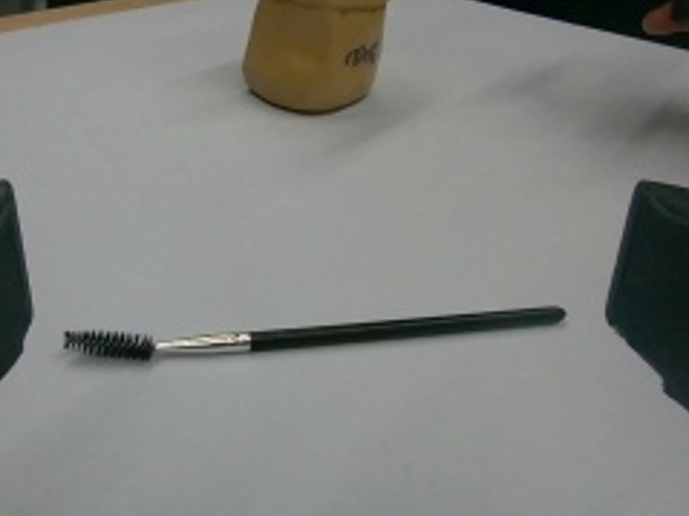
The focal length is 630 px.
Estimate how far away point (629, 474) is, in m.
0.173
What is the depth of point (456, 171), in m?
0.323
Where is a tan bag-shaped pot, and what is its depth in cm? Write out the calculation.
Pixel: (318, 18)
Edge pixels: (255, 17), (382, 42)
Apparent size = √((382 - 255)² + (42 - 17)²) = 129 px
Physical size ≈ 7.5 cm
Depth = focal length × physical size / apparent size = 630 × 7.5 / 129 = 36.6 cm
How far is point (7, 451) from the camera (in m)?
0.162
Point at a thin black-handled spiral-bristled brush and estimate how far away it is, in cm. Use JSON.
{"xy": [110, 344], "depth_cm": 19.1}
